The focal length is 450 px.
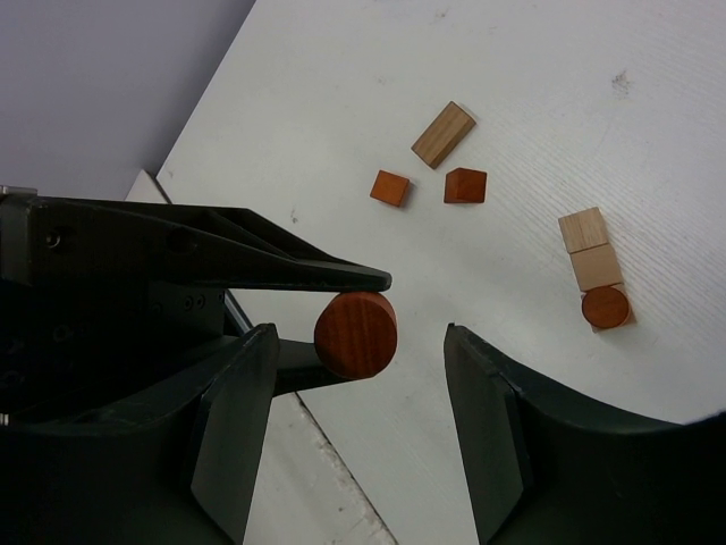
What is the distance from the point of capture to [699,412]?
31.5cm

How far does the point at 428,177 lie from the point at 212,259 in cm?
33.5

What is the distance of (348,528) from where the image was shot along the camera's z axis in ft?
1.522

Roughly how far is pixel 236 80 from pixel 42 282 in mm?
587

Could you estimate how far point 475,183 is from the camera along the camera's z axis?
41.5cm

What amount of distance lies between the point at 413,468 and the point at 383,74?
412 millimetres

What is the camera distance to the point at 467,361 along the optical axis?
0.111m

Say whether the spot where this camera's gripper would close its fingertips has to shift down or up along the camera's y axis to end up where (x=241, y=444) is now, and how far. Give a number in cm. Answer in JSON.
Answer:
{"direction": "down", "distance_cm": 2.0}

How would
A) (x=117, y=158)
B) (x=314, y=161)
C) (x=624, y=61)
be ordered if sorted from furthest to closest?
(x=117, y=158) → (x=314, y=161) → (x=624, y=61)

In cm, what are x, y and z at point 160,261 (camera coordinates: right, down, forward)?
(-6.2, -0.3, 13.8)

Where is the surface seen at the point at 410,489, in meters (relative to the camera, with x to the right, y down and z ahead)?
(0.049, 0.212, 0.430)

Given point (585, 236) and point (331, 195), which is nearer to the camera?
point (585, 236)

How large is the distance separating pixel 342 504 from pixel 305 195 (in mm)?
347

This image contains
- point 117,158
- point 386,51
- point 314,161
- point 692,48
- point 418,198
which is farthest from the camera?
point 117,158

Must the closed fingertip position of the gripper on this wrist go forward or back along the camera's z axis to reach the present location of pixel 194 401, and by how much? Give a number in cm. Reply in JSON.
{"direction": "back", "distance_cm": 6.7}

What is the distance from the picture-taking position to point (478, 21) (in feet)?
1.425

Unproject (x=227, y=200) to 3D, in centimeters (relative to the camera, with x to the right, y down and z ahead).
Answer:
(-18.1, -9.7, 61.5)

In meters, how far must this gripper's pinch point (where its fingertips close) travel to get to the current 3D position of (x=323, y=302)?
0.361

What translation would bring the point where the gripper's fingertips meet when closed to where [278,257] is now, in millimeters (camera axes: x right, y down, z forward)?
(-29, -26, 10)

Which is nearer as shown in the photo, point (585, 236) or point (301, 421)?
point (585, 236)

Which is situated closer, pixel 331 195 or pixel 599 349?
pixel 599 349

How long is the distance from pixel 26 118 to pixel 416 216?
1.770 ft

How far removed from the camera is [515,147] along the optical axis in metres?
0.404

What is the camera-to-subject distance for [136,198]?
73.5cm

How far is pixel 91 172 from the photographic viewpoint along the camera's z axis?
68.8 centimetres

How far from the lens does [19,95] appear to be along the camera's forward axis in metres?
0.565

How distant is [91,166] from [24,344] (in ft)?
2.193
